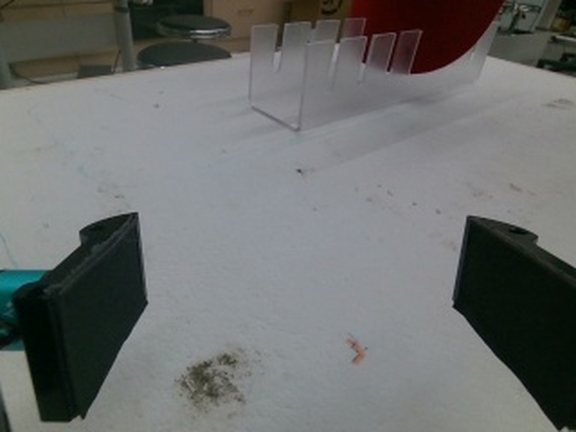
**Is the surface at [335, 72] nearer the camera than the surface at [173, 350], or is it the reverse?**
the surface at [173, 350]

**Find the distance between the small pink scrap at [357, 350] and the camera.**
roughly 15.3cm

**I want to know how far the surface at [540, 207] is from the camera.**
roughly 25.6cm

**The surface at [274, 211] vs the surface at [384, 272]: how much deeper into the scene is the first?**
roughly 3.2cm

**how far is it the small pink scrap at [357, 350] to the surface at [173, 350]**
roughly 7.0cm

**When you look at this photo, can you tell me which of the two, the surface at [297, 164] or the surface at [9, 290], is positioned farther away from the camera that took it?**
the surface at [297, 164]

